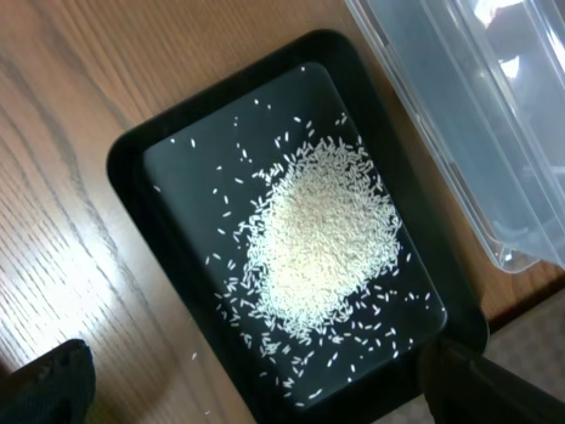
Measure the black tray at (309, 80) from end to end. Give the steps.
True size ≈ 29.0 cm
Edge pixels: (216, 85), (392, 409)
Apparent size = √((392 - 216)² + (409 - 85)²) = 369 px
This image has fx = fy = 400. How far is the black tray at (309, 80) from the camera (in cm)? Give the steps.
Depth = focal length × true size / apparent size = 400 × 29.0 / 369 = 31.4 cm
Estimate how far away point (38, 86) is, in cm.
28.5
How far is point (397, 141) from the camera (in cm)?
27.8
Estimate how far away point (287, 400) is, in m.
0.328
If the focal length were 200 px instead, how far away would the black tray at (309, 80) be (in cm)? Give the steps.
Depth = focal length × true size / apparent size = 200 × 29.0 / 369 = 15.7 cm
